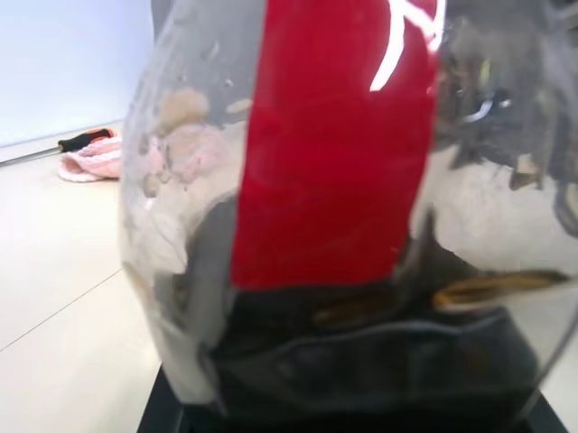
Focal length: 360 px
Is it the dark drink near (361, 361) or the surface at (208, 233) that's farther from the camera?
The surface at (208, 233)

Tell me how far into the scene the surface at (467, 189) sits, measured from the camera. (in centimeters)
14.7 cm

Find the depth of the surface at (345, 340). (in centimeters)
7.7 cm

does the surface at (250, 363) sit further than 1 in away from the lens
Yep

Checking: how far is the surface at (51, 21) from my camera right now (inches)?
23.9 in

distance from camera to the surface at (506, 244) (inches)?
5.7 in

